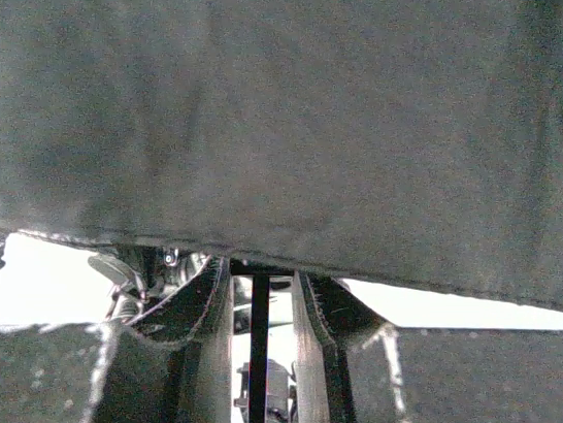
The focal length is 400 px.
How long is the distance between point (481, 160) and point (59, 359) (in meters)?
0.118

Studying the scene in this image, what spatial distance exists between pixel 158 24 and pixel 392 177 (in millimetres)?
71

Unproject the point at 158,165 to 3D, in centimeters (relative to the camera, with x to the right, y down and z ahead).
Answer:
(-3.0, -1.1, 9.6)

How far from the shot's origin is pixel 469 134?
0.116 meters

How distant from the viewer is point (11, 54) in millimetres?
89

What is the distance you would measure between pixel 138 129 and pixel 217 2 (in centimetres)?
3.7

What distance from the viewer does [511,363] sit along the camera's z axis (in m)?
0.033

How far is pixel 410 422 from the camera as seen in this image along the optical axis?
0.030m

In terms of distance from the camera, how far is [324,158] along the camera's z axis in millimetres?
104

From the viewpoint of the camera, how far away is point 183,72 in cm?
9.7

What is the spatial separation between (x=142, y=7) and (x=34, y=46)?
27 millimetres

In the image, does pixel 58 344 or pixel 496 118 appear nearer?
pixel 58 344

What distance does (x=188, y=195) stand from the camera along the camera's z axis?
0.097m

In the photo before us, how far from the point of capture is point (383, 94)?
109mm

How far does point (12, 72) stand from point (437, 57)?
109 millimetres

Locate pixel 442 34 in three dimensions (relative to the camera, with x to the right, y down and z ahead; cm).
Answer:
(4.5, -5.0, 11.3)

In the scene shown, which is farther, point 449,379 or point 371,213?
point 371,213

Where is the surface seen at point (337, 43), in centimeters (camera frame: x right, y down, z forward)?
(1.5, -4.4, 10.5)

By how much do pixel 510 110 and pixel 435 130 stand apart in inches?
1.08

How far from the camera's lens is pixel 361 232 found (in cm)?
10.7
